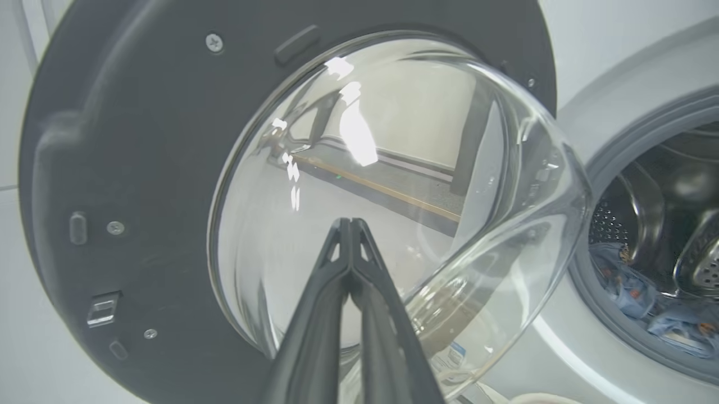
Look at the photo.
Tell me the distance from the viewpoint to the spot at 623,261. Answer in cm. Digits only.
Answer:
39.6
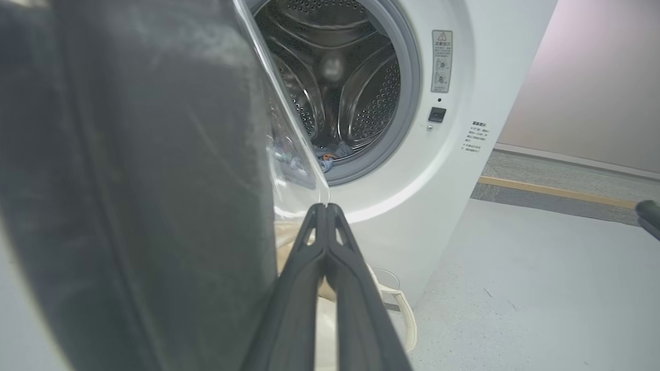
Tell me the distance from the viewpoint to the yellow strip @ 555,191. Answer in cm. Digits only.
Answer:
112.7
